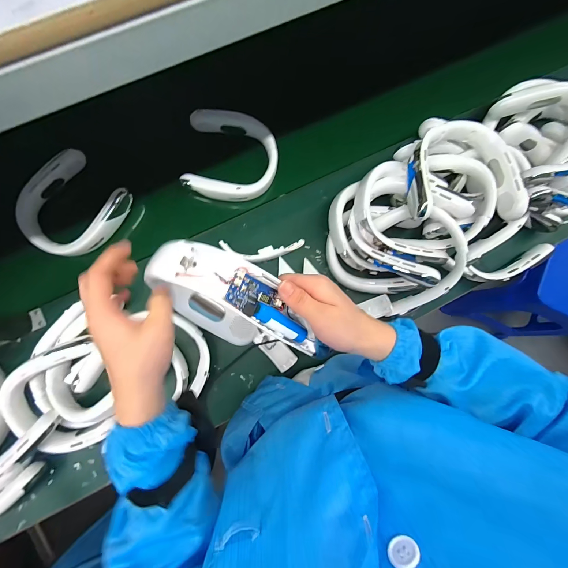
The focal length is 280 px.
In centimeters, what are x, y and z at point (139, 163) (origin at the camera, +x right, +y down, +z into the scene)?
(-37.7, -31.6, 73.2)

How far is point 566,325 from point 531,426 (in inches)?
46.61

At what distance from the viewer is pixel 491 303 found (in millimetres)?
1257

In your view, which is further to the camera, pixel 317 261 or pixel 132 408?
pixel 317 261

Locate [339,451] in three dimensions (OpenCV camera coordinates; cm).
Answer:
(5.1, 15.3, 25.6)

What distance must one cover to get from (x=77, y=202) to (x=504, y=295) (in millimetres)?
1530

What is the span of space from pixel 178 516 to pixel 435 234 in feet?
2.01

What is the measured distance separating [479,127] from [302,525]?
683 millimetres

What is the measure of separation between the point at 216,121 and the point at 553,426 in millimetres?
740

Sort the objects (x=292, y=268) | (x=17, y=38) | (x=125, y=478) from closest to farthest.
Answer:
(x=17, y=38)
(x=125, y=478)
(x=292, y=268)

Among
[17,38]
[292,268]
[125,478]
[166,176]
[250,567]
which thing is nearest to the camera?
[17,38]

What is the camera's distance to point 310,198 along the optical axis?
2.187 ft

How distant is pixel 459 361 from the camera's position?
28.2 centimetres

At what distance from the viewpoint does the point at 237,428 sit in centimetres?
44.5

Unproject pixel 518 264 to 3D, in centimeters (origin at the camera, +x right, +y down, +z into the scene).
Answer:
(53.2, -4.5, 63.7)

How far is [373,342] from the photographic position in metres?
0.28

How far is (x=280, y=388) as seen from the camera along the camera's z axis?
470 mm

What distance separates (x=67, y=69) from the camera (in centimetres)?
21.4

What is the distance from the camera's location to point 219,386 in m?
0.59

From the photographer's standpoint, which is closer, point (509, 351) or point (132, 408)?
point (132, 408)

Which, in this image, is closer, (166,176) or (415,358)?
(415,358)

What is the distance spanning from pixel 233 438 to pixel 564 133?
3.079 feet

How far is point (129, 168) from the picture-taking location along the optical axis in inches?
28.34
